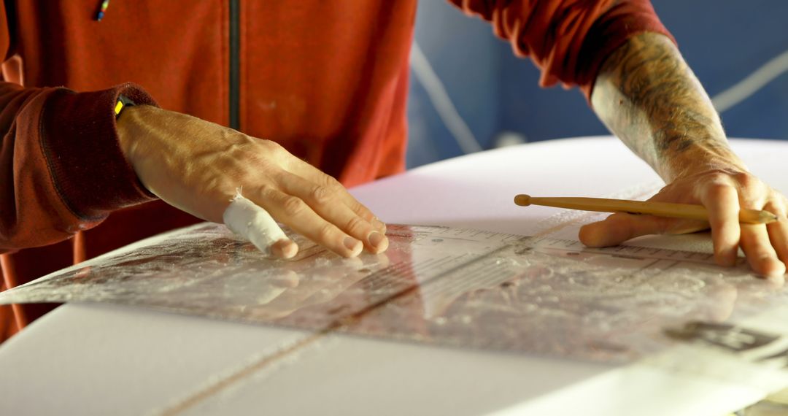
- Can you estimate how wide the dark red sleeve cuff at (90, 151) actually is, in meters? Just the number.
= 0.086
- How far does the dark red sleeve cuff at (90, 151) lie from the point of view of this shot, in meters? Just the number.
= 0.830
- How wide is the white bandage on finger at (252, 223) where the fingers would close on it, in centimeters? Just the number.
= 2.1
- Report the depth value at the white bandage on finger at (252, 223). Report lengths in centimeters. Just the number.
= 78.5
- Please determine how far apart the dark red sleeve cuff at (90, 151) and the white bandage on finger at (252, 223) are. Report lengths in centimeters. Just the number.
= 13.2
